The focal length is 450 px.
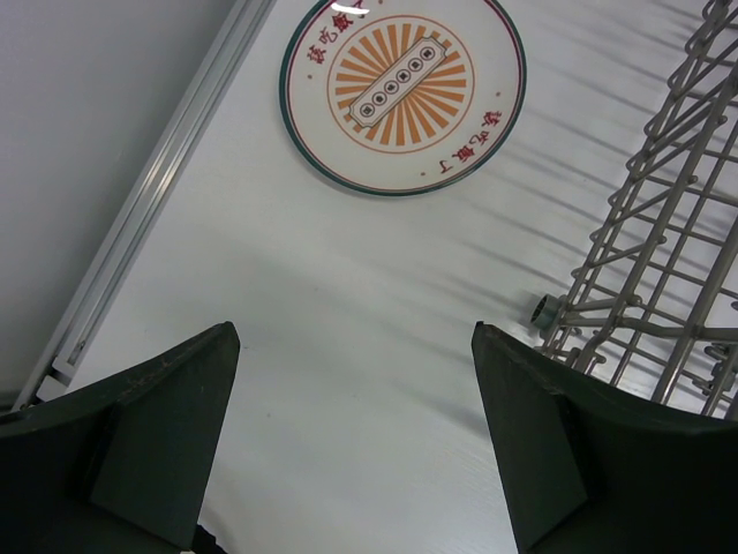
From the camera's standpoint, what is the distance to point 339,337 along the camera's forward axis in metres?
0.365

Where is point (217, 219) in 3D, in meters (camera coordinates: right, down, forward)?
(-0.136, -0.050, 0.392)

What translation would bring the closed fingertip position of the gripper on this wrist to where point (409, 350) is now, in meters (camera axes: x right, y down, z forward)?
(0.035, 0.038, 0.207)

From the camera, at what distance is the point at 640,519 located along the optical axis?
62 mm

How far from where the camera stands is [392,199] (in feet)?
1.229

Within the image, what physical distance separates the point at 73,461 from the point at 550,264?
1.113ft

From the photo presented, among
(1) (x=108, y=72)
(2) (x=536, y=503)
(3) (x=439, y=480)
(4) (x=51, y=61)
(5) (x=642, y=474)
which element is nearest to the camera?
(5) (x=642, y=474)

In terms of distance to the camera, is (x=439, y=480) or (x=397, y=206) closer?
(x=439, y=480)

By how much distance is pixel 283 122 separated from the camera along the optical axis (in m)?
0.397

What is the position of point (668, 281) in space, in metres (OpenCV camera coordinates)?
(0.221, 0.002, 0.336)

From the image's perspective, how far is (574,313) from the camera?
0.324 meters

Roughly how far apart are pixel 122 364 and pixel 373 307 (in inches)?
8.76

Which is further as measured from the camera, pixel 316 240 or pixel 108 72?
pixel 108 72

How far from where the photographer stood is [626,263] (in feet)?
1.125

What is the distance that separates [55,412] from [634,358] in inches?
13.97

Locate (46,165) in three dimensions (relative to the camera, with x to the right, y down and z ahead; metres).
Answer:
(-0.297, -0.102, 0.406)

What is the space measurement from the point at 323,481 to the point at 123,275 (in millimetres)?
251

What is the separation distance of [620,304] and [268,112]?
12.89 inches

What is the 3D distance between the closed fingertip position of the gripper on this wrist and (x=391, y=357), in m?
0.214

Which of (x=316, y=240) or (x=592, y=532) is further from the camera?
(x=316, y=240)

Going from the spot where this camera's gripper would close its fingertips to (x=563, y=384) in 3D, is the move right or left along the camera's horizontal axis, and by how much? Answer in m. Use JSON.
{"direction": "right", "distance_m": 0.045}

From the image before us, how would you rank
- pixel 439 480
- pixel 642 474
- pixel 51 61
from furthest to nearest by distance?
pixel 51 61, pixel 439 480, pixel 642 474

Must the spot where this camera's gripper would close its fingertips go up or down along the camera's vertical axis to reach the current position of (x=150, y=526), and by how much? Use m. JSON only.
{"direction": "down", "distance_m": 0.033}

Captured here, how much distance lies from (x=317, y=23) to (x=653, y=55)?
0.280 metres

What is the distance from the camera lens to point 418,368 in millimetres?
354

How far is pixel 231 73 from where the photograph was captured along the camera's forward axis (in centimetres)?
43.2

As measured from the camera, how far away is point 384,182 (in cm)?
36.9
